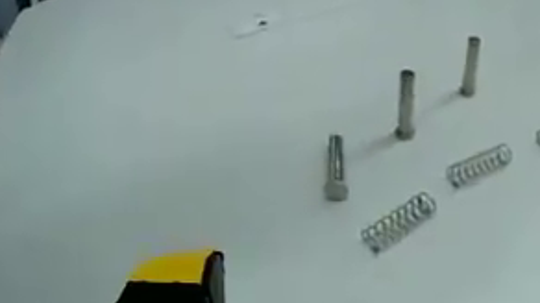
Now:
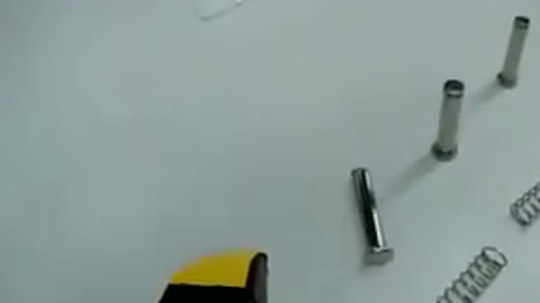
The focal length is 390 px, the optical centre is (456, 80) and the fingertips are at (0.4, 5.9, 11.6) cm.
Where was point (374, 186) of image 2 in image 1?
[345, 150]
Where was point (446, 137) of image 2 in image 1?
[404, 120]
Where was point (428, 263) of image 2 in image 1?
[374, 204]
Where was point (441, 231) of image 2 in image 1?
[390, 184]
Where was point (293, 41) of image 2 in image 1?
[301, 58]
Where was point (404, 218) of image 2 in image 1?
[363, 174]
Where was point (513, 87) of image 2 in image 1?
[471, 97]
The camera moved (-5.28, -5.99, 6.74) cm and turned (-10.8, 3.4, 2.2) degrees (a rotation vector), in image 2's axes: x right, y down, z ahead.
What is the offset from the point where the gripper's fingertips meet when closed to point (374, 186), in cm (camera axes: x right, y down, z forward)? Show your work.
Match in image 1: (345, 150)
Lens distortion: small
Without the rotation = (345, 150) rotated by (10.8, -3.4, -2.2) degrees = (323, 81)
Shift in y = 81 - 186 = -105 px
Pixels from centre = 81 - 80 = 1 px
Depth = (focal length * move down - pixels from centre * move ahead) / shift = (390 * (-5.99) - 1 * 6.74) / (-105) = (-2336.1 - 6.74) / (-105) = -2342.84 / (-105) = 22.3 cm
Right of the camera: about -4.9 cm
Down from the camera: about 6.4 cm
From the fingertips = (right, down, depth) - fingertips = (-4.9, 6.4, 22.3) - (0.4, 5.9, 11.6) = (-5.3, 0.5, 10.7) cm
Would the fingertips close on that exact spot? no
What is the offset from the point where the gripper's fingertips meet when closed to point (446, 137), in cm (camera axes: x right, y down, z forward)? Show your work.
Match in image 1: (404, 120)
Lens distortion: small
Without the rotation = (404, 120) rotated by (10.8, -3.4, -2.2) degrees = (380, 49)
Shift in y = 49 - 137 = -88 px
Pixels from centre = 49 - 80 = -31 px
Depth = (focal length * move down - pixels from centre * move ahead) / shift = (390 * (-5.99) - (-31) * 6.74) / (-88) = (-2336.1 - (-208.94)) / (-88) = -2127.16 / (-88) = 24.2 cm
Right of the camera = (x - centre x) * depth / focal length = (446 - 456) * 24.2 / 390 = -0.6 cm
Down from the camera = (y - centre y) * depth / focal length = (137 - 80) * 24.2 / 390 = 3.5 cm
From the fingertips = (right, down, depth) - fingertips = (-0.6, 3.5, 24.2) - (0.4, 5.9, 11.6) = (-1.0, -2.4, 12.6) cm
Would the fingertips close on that exact spot? no
